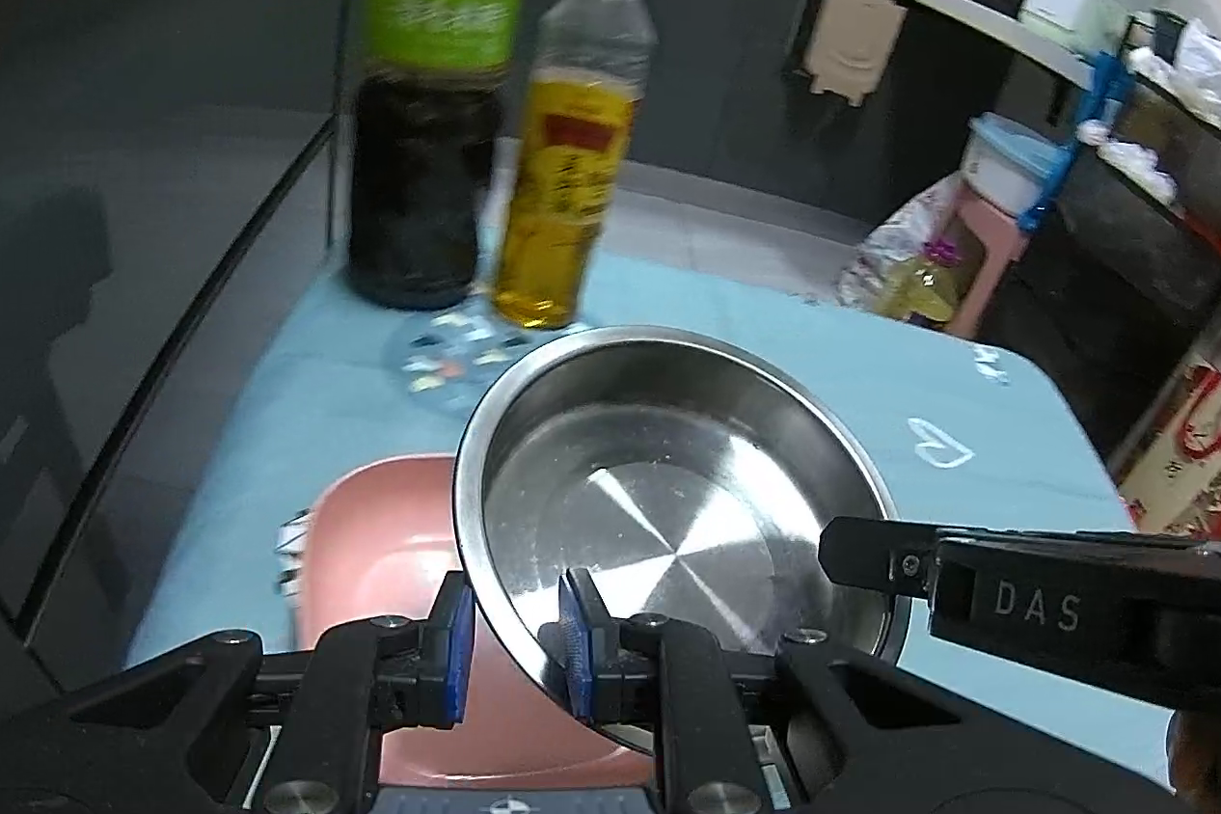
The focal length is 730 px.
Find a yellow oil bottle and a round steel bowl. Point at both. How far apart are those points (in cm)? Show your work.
Yellow oil bottle: at (570, 162), depth: about 34.3 cm
Round steel bowl: at (664, 488), depth: about 20.1 cm
Difference across the image: about 14.8 cm
Depth difference = 34.3 - 20.1 = 14.2 cm
Distance = sqrt(difference across the image^2 + depth difference^2) = sqrt(14.8^2 + 14.2^2) = 20.5 cm
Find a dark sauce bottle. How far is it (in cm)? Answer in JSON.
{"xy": [428, 95], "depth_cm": 32.4}
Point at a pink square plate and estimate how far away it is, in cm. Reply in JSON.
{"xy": [386, 558], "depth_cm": 27.1}
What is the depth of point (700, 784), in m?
0.063
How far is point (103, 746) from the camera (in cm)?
6.2
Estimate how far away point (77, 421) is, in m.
0.372
